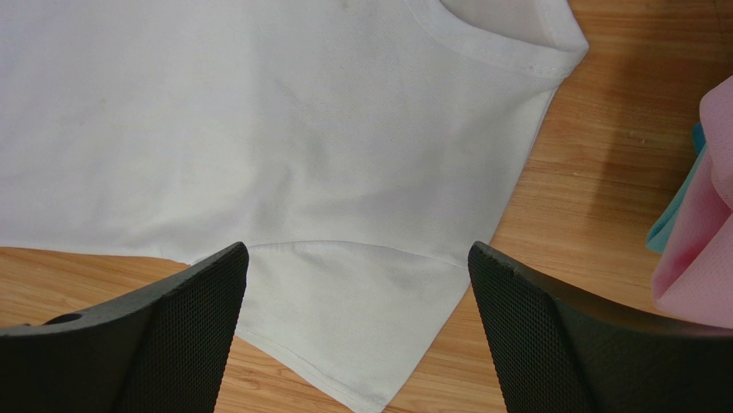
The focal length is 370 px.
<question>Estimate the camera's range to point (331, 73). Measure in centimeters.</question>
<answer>I'd say 22.0 cm.</answer>
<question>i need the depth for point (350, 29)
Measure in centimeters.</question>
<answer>Point (350, 29) sits about 21.3 cm away.</answer>
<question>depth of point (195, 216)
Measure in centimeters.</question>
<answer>26.2 cm, roughly.</answer>
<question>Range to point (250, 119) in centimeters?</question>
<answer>The depth is 23.7 cm.</answer>
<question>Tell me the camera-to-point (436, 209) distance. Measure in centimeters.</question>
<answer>Roughly 22.5 cm from the viewpoint.</answer>
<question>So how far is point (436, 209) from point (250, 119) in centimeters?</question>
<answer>Best guess: 13.1 cm.</answer>
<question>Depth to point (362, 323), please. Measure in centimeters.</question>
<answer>I'd say 25.4 cm.</answer>
